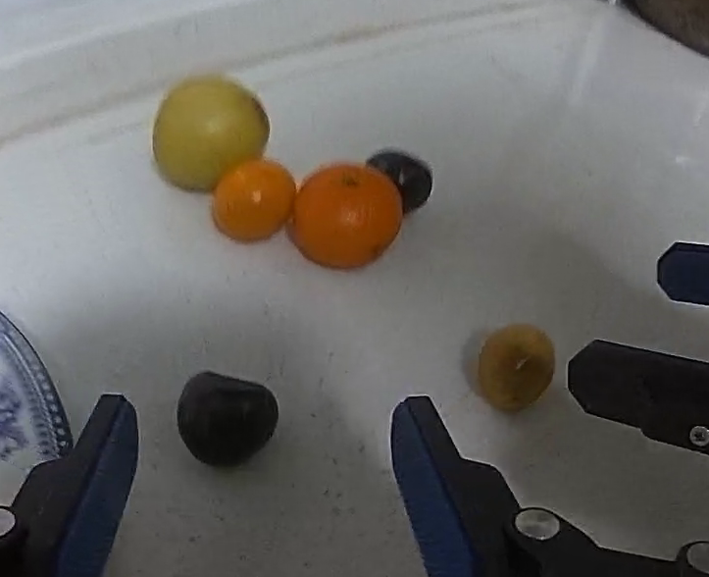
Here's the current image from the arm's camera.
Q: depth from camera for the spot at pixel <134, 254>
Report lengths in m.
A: The camera is 0.223 metres from the spot at pixel <134, 254>.
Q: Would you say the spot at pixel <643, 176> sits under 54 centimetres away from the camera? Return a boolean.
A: True
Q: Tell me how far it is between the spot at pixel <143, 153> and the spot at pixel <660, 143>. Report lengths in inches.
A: I get 12.4 inches.
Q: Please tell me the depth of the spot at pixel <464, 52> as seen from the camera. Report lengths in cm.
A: Maybe 40.0 centimetres.
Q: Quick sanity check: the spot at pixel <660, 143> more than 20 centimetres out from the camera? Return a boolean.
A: True
